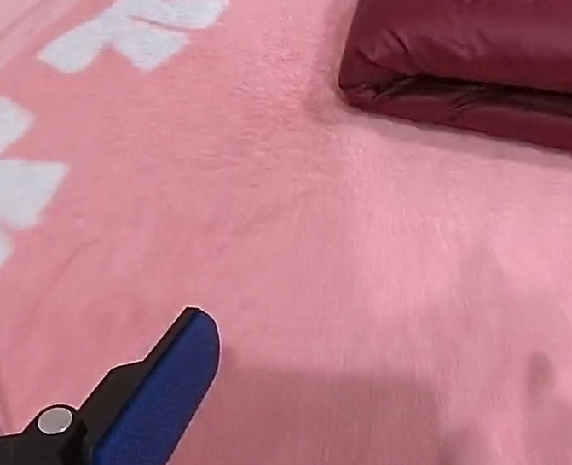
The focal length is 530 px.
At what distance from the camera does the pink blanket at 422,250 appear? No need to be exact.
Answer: ~20 centimetres
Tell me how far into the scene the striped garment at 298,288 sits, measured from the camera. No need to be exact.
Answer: I don't see the striped garment anywhere in the frame.
